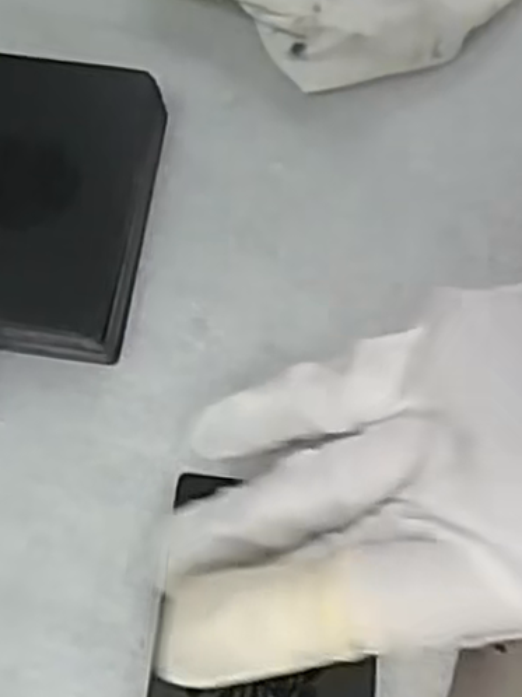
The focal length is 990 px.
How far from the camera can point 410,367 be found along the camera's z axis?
25.7cm

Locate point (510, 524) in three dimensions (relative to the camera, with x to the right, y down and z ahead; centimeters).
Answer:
(5.3, 3.6, 23.2)

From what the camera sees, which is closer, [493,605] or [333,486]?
[493,605]

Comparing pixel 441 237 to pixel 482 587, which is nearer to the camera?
pixel 482 587

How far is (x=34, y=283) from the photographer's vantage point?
0.886ft

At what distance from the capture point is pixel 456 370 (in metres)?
0.246

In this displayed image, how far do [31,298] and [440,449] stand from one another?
0.112m

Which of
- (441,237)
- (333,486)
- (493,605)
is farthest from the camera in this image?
(441,237)

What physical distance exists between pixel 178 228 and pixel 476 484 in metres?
0.115

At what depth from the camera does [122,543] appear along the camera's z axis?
26.7cm

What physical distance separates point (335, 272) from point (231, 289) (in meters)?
0.030

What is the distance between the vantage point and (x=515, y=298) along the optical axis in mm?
257

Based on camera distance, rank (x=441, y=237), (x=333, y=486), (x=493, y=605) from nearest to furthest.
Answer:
1. (x=493, y=605)
2. (x=333, y=486)
3. (x=441, y=237)

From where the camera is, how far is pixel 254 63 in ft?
1.036

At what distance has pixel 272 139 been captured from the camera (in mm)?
308

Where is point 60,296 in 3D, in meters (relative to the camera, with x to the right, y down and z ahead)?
(-0.055, -0.014, 0.270)

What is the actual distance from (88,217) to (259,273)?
53 mm

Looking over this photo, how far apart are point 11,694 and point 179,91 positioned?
17.9 cm

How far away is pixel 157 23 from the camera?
32.1 cm

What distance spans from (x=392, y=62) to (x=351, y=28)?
0.021 metres

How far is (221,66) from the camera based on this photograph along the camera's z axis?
0.316 metres

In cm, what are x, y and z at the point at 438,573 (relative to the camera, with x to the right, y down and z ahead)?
(3.8, 4.8, 23.5)
